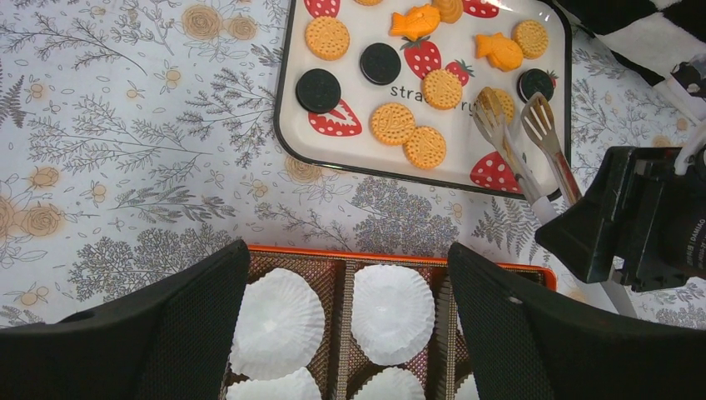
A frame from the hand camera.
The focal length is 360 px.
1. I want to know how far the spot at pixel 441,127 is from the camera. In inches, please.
16.2 inches
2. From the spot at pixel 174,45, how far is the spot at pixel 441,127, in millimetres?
297 millimetres
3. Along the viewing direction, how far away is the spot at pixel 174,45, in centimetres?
35.9 centimetres
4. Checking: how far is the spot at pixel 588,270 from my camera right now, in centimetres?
26.1 centimetres
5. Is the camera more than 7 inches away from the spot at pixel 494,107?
yep
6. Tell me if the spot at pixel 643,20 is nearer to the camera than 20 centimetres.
nope
